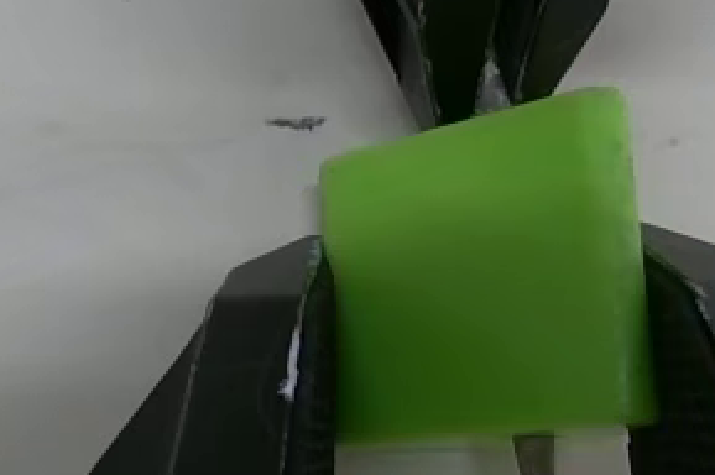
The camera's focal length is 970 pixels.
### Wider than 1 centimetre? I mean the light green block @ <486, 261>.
yes

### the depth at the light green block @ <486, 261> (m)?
approx. 0.083 metres

